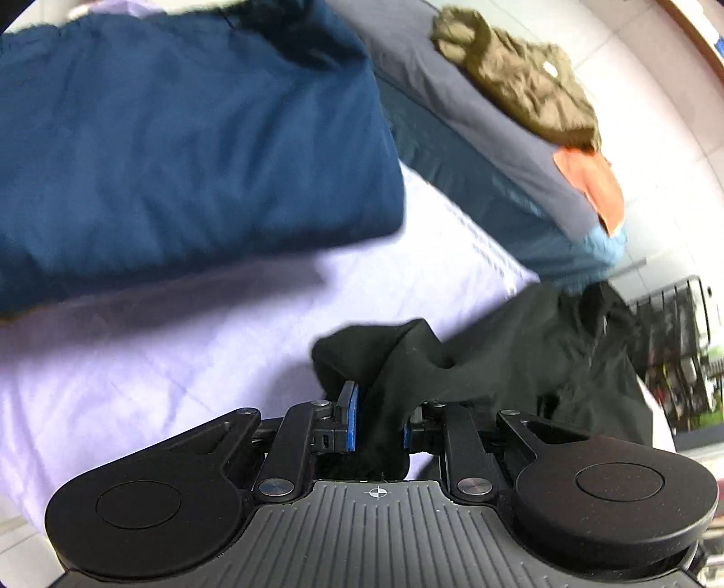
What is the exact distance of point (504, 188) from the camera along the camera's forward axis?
766 millimetres

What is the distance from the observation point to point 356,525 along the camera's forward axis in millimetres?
51

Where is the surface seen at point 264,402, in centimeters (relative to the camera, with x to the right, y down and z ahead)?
(-10.8, 10.0, 31.5)

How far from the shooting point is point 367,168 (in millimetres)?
245

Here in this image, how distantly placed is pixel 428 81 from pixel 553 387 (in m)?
0.78

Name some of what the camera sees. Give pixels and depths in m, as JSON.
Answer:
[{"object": "folded navy garment", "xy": [180, 149], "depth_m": 0.167}, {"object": "olive jacket", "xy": [516, 77], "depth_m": 0.745}, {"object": "orange cloth", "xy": [592, 182], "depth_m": 0.737}]

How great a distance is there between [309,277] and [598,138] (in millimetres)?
1082

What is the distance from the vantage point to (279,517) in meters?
0.05

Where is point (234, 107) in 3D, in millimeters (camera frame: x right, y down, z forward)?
(-97, -136, 192)

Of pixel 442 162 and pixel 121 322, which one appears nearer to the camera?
pixel 121 322

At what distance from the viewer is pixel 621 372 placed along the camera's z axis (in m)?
0.55

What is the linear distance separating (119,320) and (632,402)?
33.90 inches

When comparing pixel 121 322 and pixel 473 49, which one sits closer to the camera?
pixel 121 322

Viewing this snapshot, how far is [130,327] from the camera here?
0.27m

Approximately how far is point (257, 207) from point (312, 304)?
0.18 metres

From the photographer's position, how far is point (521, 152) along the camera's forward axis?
720mm

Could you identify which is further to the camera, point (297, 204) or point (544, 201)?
point (544, 201)

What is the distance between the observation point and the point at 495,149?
2.420 feet
